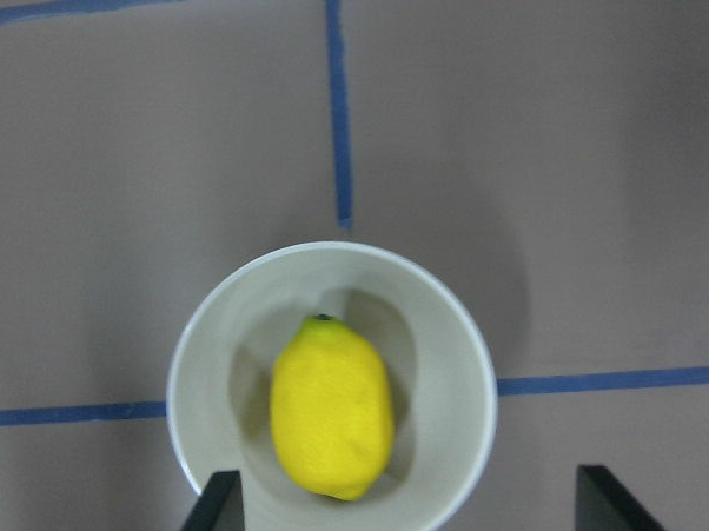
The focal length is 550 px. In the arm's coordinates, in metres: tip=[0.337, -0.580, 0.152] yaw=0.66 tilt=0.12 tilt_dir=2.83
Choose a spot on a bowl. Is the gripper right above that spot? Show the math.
Bowl: pixel (426, 338)
Where the gripper would land: (405, 379)
Error right in the picture ≈ 0.013 m
Error up in the picture ≈ 0.024 m
Picture right, in the arm's axes = (cos(yaw), sin(yaw)) = (cos(0.66), sin(0.66)) = (0.790, 0.613)
Picture up, in the arm's axes = (-sin(yaw), cos(yaw)) = (-0.613, 0.790)
Move = error right × picture right + error up × picture up = 0.013 × (0.790, 0.613) + 0.024 × (-0.613, 0.790) = (-0.004, 0.027) m
Goal = tip + move = (0.337, -0.580) + (-0.004, 0.027) = (0.333, -0.553) m
Distance to move = √((-0.004)² + 0.027²) = 0.027 m
Lined up (within 0.02 m)? 0.027 ≥ 0.02, so no
